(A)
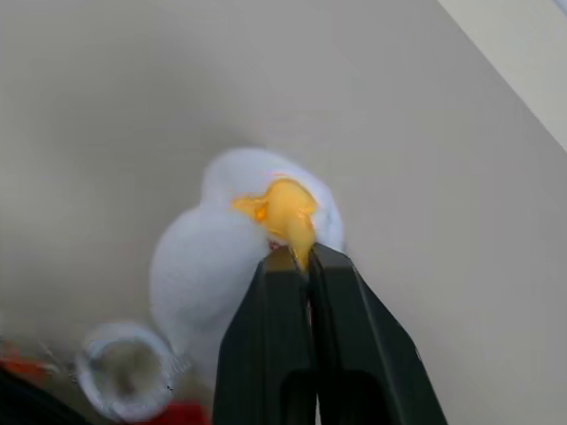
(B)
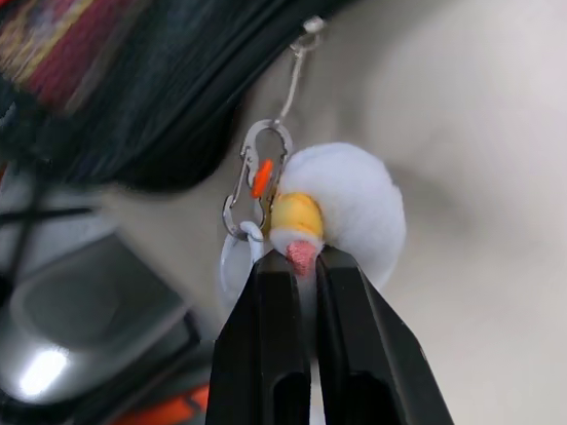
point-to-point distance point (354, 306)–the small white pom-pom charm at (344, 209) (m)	0.028
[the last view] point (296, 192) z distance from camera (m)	0.093
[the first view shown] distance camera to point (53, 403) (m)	0.101
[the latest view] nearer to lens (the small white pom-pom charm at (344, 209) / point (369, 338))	point (369, 338)
